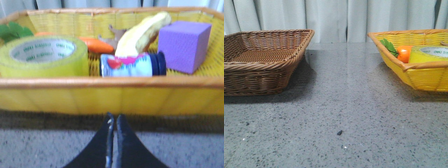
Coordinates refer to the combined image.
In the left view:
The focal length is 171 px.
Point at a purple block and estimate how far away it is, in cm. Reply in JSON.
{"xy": [183, 45], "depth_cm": 25.1}
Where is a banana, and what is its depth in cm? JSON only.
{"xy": [142, 33], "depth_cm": 28.8}
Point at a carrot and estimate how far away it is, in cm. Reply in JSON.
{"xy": [94, 44], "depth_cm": 30.4}
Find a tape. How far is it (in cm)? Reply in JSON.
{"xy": [43, 56], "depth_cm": 26.8}
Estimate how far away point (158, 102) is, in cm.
16.1
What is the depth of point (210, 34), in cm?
30.9
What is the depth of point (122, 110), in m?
0.18
